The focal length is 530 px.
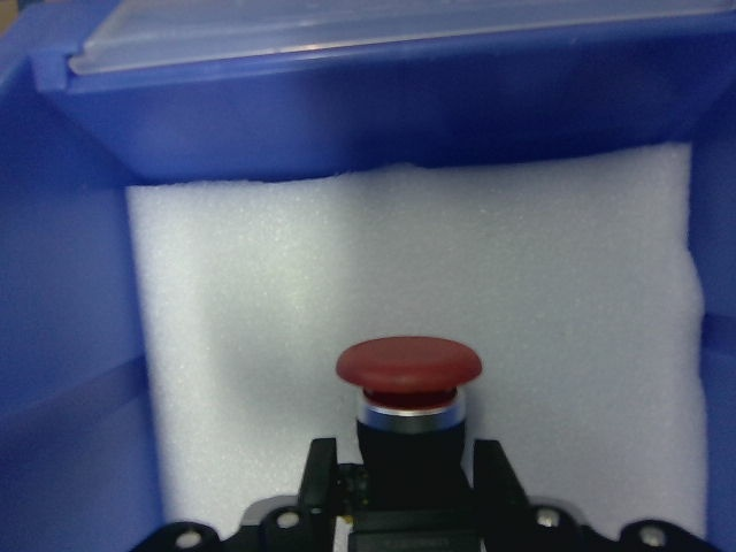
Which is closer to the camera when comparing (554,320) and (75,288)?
(75,288)

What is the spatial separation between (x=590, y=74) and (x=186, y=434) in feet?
0.516

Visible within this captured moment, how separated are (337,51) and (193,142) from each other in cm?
5.1

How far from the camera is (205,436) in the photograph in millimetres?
171

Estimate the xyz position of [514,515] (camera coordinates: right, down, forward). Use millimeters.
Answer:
(30, 50, 112)

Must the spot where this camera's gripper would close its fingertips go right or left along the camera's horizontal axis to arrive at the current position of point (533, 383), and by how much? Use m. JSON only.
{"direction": "right", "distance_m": 0.038}

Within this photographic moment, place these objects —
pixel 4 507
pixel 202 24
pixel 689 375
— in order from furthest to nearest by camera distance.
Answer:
pixel 689 375
pixel 202 24
pixel 4 507

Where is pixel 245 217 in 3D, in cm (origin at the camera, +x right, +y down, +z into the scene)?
(-3.9, -1.9, 16.6)

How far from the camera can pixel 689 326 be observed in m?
0.162

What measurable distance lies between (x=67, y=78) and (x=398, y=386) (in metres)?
0.111

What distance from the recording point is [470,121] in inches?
5.88

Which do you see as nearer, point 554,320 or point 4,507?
point 4,507

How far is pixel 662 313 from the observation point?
16.3cm

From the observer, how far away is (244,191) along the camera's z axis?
16.6 cm

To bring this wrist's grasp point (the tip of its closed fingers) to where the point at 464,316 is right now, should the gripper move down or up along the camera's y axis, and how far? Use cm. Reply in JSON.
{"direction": "up", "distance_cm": 4.5}

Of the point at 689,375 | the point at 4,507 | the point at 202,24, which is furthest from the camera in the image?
the point at 689,375

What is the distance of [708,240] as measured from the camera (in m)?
0.154

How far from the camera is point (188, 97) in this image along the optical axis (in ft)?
0.437

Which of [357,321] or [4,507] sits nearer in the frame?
[4,507]

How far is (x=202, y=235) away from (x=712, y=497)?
0.177m

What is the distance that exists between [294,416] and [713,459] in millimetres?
129

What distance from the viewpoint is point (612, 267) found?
16.3cm

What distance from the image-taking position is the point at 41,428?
12.6 centimetres

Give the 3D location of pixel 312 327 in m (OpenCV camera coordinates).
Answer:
(-0.018, 0.015, 0.168)

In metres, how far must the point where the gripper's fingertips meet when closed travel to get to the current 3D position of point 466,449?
0.020

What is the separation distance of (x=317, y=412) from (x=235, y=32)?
112mm

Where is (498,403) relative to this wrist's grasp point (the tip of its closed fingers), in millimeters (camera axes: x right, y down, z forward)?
(28, -18, 8)
